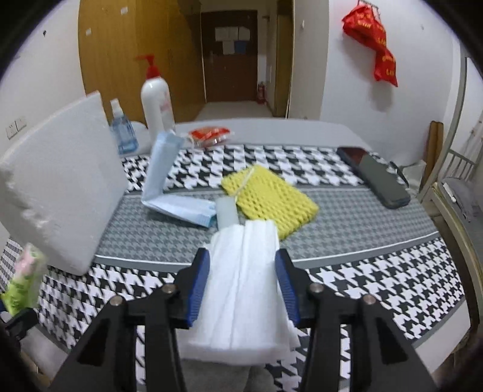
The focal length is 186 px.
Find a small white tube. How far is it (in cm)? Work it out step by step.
Location: (227, 213)
Edges: (216, 214), (237, 210)
Apparent span = √((237 − 216)² + (214 − 210)²) = 21 px
True span ≈ 2.2 cm
Depth = focal length × true span ÷ apparent span = 186 × 2.2 ÷ 21 = 19.5 cm
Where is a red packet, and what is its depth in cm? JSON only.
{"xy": [210, 134], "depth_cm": 32.3}
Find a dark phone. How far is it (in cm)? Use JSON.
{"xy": [374, 177], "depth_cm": 24.9}
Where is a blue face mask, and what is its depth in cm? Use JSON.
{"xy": [157, 173], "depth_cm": 20.4}
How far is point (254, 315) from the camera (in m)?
0.095
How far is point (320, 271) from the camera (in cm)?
15.9
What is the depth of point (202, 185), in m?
0.253
